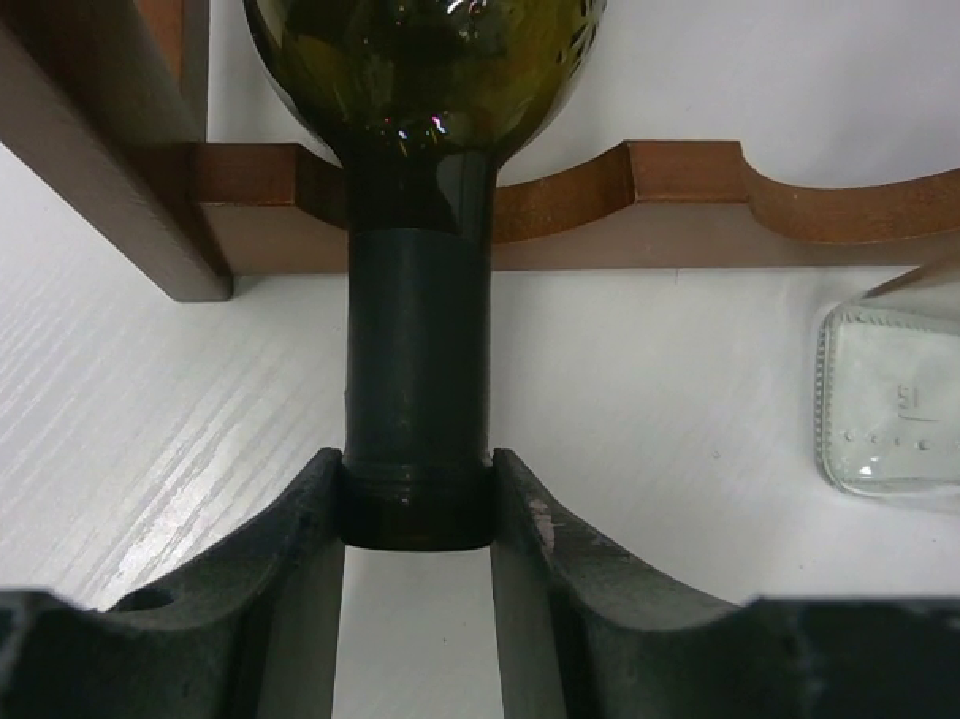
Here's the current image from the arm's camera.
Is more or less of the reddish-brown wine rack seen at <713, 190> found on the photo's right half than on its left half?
More.

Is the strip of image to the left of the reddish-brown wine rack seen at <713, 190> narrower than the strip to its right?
No.

